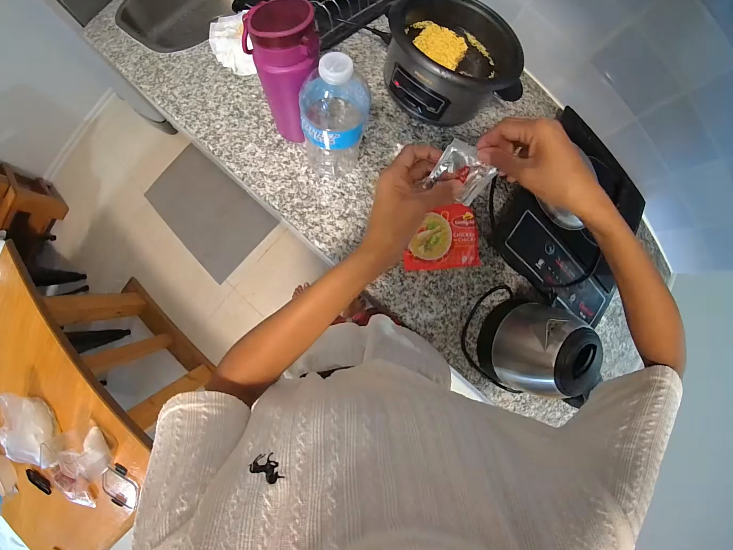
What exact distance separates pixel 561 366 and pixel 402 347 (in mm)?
225

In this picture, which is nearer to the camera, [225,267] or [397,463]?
[397,463]

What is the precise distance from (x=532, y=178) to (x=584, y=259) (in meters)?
0.36

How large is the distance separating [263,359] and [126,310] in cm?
106.6

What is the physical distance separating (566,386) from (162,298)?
1.43 metres

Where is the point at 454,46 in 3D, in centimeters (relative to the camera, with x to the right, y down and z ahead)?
(14.6, -35.7, 41.1)

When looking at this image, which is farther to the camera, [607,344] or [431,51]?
[607,344]

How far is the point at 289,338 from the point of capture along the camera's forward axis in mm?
313

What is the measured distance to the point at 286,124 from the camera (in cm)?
45.2

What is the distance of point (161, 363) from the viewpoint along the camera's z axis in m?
1.11

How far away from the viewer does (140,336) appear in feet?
3.77

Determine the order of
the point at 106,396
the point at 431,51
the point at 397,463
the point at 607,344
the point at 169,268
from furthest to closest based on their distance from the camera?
the point at 169,268
the point at 607,344
the point at 106,396
the point at 431,51
the point at 397,463

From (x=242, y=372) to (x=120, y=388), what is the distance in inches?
52.46

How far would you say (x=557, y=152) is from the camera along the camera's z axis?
0.727 ft

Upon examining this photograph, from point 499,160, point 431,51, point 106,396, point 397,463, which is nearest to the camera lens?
point 397,463

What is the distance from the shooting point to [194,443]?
211 mm

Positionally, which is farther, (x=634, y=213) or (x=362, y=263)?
(x=634, y=213)

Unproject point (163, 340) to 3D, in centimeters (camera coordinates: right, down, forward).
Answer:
(-82.3, 27.5, 113.2)

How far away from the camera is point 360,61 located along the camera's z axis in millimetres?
509

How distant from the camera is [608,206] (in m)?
0.22

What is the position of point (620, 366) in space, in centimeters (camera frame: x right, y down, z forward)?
(60.0, 21.5, 57.2)

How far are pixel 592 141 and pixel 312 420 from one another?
0.68m

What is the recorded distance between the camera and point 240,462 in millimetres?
201
